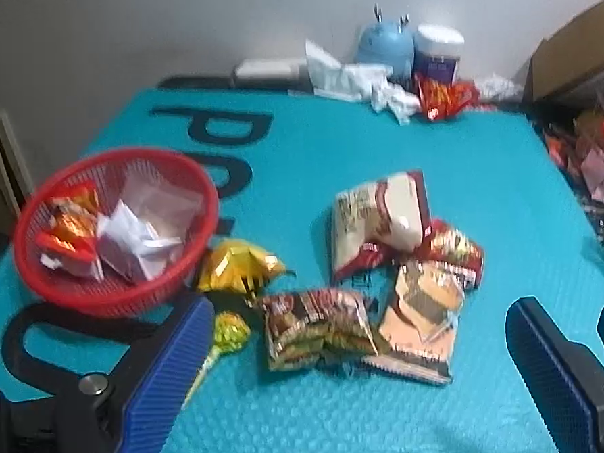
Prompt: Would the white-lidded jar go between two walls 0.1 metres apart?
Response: yes

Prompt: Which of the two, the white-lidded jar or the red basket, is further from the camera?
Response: The white-lidded jar is the more distant one.

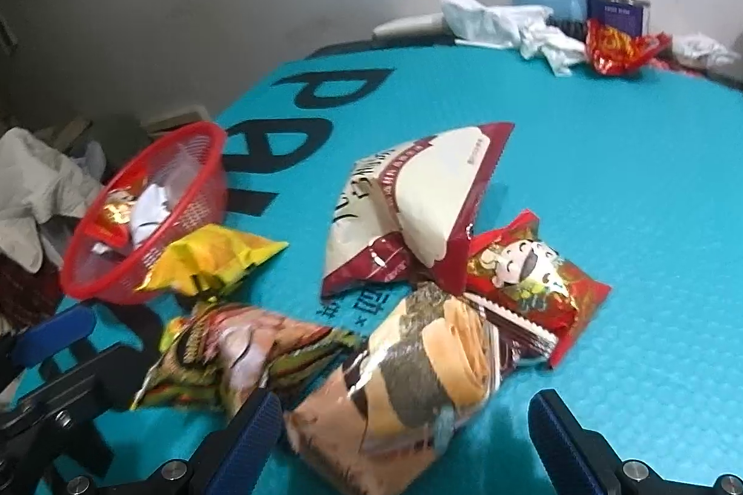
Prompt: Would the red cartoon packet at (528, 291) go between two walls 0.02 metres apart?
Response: no

